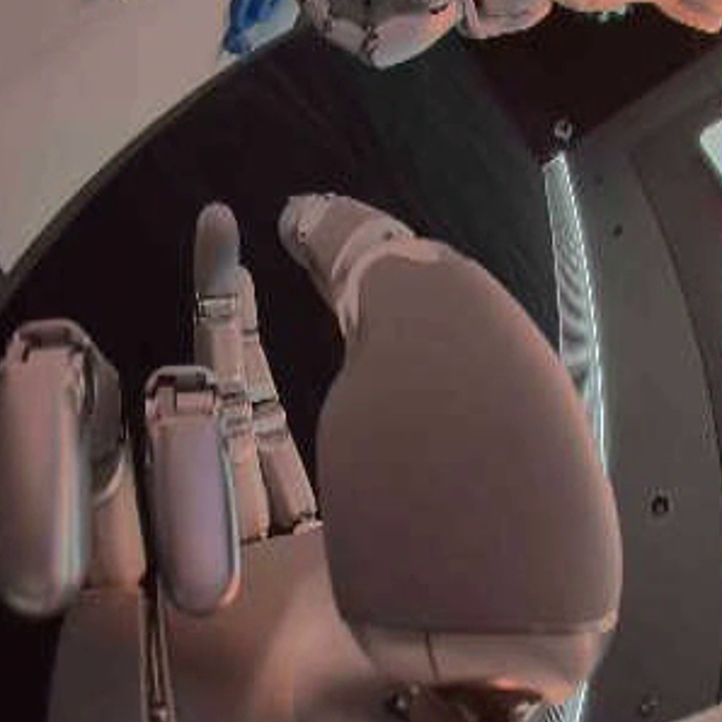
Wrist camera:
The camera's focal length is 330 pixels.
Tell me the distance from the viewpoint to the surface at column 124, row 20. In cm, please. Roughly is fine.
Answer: 11 cm
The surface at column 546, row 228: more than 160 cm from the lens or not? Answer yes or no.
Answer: Yes
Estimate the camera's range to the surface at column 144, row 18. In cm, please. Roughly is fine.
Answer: 12 cm
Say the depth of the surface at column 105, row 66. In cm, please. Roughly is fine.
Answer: 12 cm
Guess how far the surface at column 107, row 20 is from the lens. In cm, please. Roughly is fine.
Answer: 10 cm
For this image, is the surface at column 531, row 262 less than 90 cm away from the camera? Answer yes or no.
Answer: No
